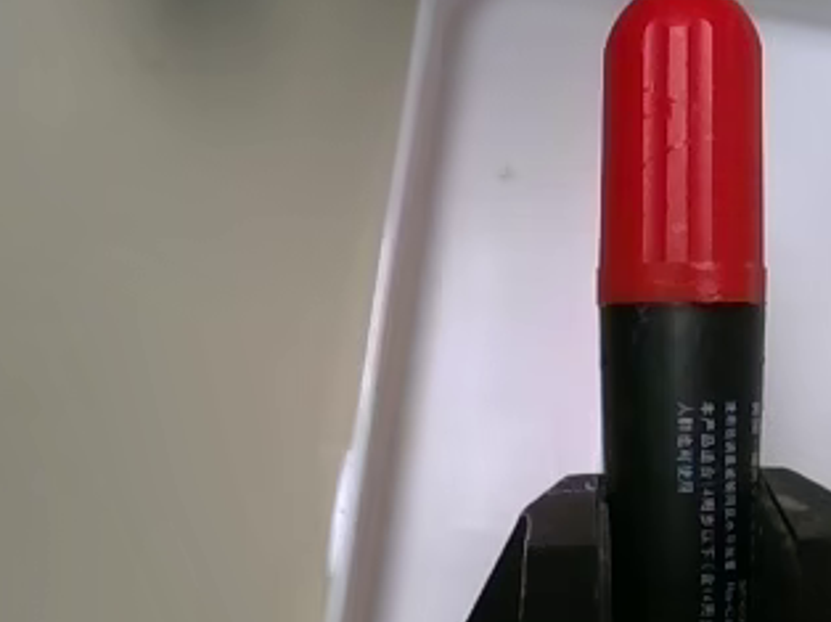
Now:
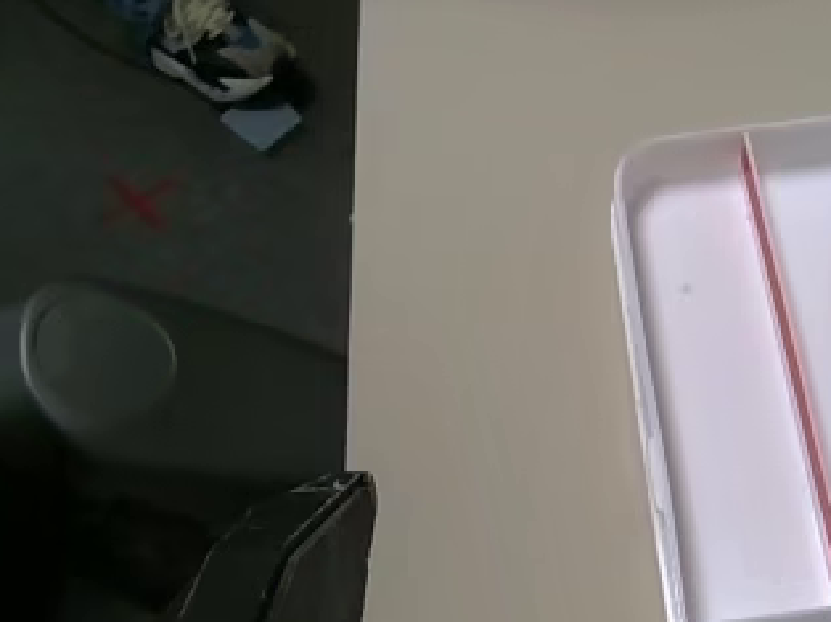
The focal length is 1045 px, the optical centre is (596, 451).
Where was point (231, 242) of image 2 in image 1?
out of view
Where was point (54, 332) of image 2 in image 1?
out of view
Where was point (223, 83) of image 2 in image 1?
out of view
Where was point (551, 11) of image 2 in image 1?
out of view
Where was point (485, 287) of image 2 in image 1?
[177, 81]
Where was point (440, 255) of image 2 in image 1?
out of view
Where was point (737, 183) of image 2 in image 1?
hidden
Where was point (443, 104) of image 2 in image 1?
out of view
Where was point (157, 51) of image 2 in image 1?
out of view
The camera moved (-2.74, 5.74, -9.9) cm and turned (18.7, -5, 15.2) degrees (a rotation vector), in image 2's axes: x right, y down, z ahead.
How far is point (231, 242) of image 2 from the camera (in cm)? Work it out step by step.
Match in image 1: out of view, so can't triangulate
Depth by eye ≈ 120.3 cm
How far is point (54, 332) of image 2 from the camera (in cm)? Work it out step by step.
Match in image 1: out of view, so can't triangulate
Depth by eye ≈ 39.7 cm
